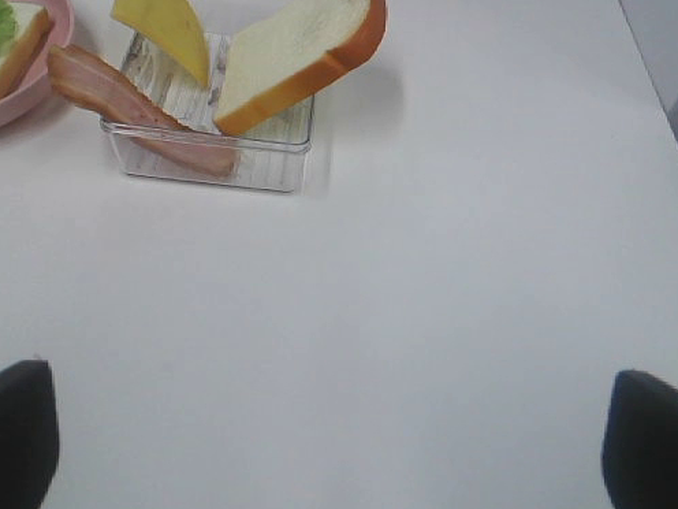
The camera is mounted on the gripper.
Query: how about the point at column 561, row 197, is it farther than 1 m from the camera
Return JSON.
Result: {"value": false}
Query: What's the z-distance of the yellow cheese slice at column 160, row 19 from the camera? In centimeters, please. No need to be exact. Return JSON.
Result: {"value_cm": 49}
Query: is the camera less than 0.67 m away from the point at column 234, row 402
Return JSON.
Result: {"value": true}
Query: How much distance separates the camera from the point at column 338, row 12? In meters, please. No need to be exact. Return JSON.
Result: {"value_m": 0.45}
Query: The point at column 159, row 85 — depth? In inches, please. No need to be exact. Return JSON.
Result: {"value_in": 20}
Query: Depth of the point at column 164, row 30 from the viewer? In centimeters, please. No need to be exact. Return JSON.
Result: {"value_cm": 49}
